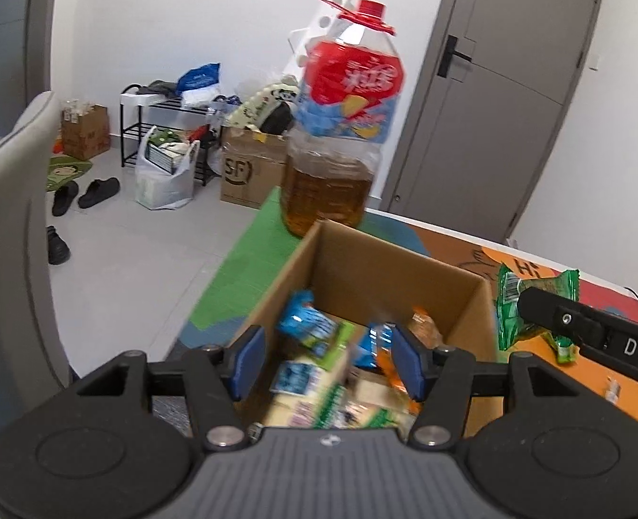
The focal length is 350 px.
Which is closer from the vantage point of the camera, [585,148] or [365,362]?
[365,362]

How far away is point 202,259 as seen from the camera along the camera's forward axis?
4.783ft

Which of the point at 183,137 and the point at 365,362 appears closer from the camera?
the point at 365,362

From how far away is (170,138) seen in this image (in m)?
1.61

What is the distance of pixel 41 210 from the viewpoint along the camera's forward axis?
350 mm

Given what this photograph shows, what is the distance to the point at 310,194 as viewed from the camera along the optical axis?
41.2cm

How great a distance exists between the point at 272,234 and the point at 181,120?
1.83 metres

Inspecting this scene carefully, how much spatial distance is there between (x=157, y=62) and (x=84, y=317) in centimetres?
154.0

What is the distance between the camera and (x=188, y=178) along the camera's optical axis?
65.52 inches

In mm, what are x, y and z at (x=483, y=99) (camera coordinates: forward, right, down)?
(1590, 870, -847)

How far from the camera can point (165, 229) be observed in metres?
1.56

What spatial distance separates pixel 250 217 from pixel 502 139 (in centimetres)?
143.7

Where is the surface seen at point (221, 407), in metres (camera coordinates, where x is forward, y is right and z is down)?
(0.071, -0.022, 0.033)

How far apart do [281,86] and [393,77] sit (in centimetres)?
120.7

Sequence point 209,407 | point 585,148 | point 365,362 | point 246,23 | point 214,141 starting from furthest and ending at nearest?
point 214,141, point 246,23, point 585,148, point 365,362, point 209,407

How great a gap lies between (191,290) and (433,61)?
5.169ft

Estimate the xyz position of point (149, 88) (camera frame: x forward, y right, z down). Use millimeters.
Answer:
(1673, -971, -959)

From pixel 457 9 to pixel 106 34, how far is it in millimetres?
2097

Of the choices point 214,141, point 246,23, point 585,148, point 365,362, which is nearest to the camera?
point 365,362

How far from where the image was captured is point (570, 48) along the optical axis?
1292 millimetres

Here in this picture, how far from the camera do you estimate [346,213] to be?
44.1cm

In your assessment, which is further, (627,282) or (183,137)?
(183,137)

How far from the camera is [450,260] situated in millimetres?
480
